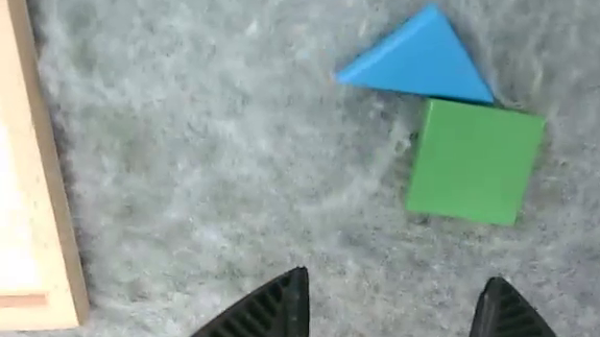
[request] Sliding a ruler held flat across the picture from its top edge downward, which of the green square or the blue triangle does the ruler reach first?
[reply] the blue triangle
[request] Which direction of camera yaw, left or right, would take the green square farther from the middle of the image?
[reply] left
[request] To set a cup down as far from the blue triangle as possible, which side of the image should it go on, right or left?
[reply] left
